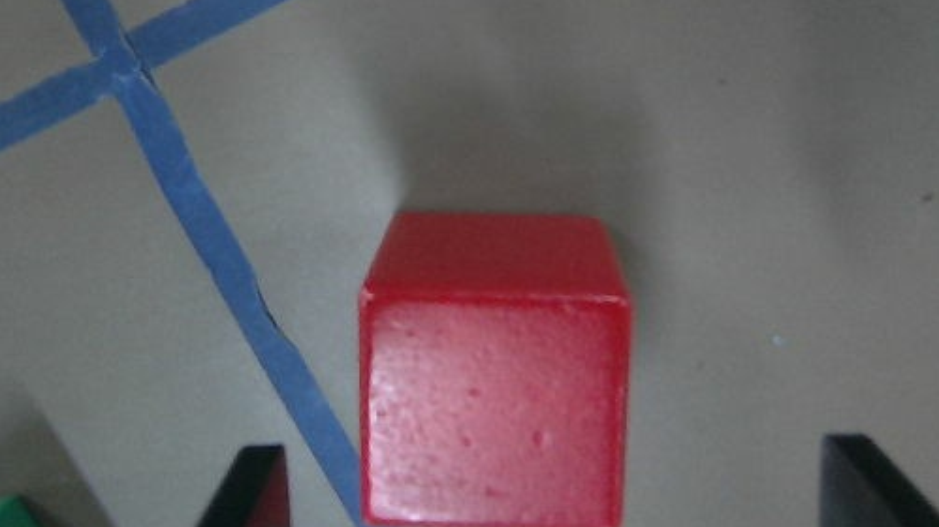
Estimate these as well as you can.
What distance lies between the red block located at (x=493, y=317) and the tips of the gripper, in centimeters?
around 2.8 cm
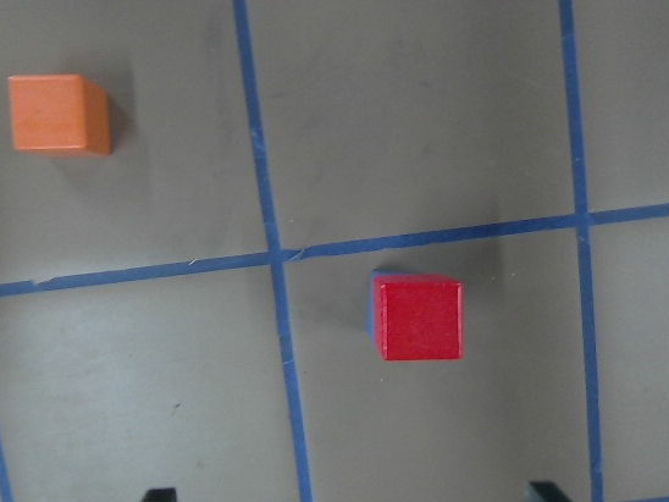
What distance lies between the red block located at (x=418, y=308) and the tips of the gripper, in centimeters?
around 20.1 cm
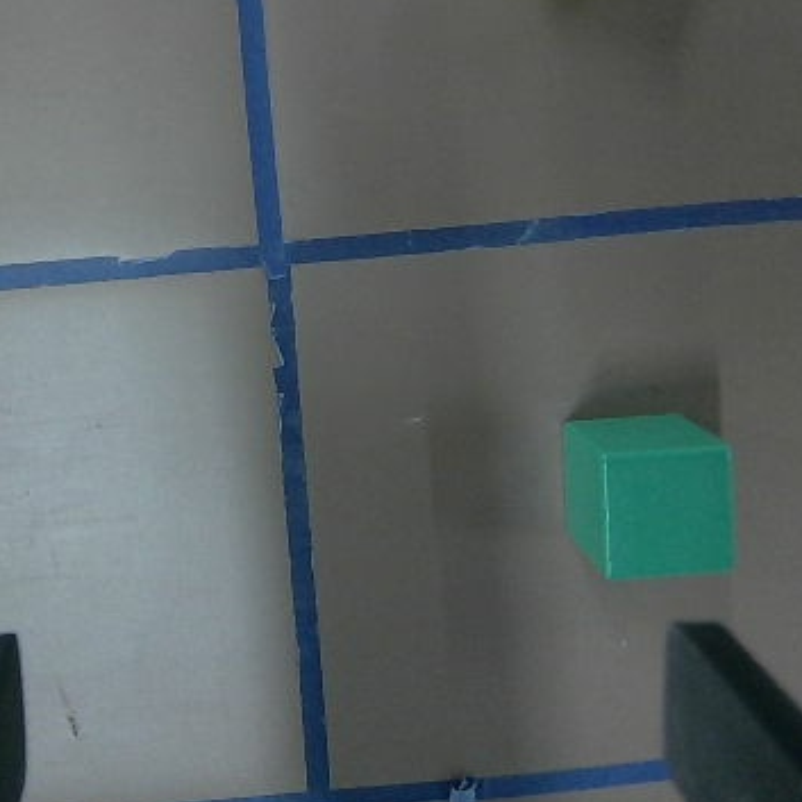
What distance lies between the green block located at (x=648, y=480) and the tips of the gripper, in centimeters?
around 26.5 cm
